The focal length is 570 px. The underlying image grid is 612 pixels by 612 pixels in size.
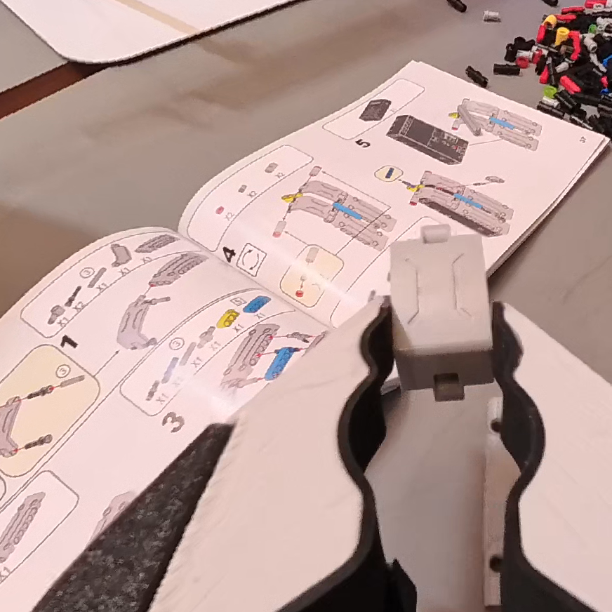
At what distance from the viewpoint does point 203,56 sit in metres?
0.376

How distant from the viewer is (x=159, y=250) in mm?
251

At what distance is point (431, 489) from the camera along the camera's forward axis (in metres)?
0.185

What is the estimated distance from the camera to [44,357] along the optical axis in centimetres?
22.5

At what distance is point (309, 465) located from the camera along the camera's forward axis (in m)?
0.086

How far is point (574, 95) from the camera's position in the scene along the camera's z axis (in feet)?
1.017

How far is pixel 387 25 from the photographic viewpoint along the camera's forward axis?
381mm
